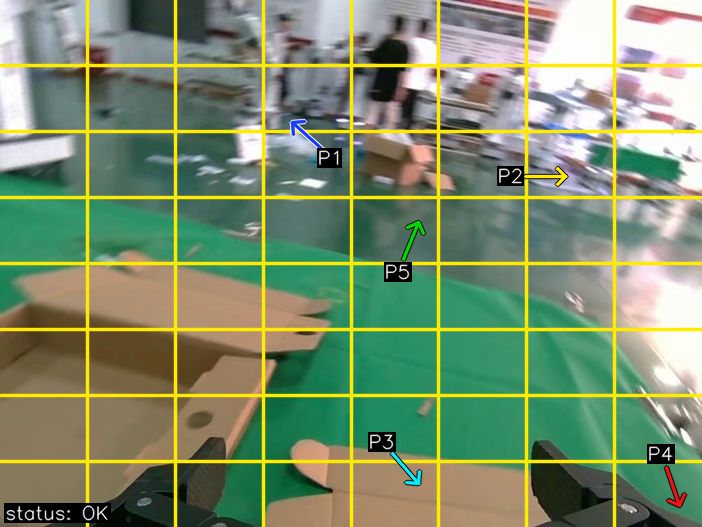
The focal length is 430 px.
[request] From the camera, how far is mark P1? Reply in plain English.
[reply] Estimated at 5.46 m.
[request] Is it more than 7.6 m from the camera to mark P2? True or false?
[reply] false
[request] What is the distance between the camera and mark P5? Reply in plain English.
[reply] That's 3.33 m.
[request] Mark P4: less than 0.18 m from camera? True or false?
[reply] false
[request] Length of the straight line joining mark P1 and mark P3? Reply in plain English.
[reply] That's roughly 5.54 m.
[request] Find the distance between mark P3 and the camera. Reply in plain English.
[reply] It's 0.36 m away.
